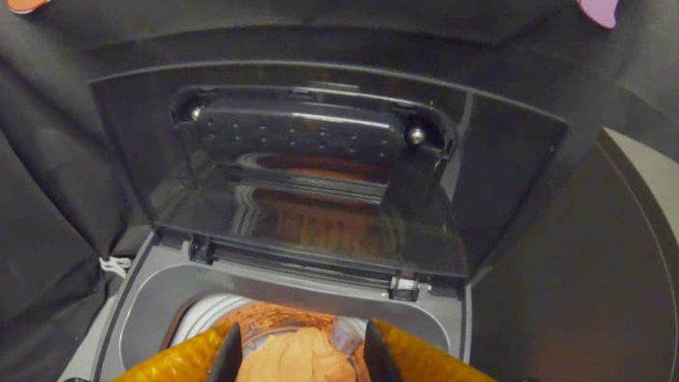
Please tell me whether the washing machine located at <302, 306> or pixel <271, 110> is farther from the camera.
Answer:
the washing machine located at <302, 306>
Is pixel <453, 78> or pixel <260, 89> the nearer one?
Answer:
pixel <260, 89>
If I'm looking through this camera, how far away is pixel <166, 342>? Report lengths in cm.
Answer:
27.8 cm
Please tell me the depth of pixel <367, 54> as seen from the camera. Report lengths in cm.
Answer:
45.1 cm
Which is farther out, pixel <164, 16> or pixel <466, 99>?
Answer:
pixel <164, 16>
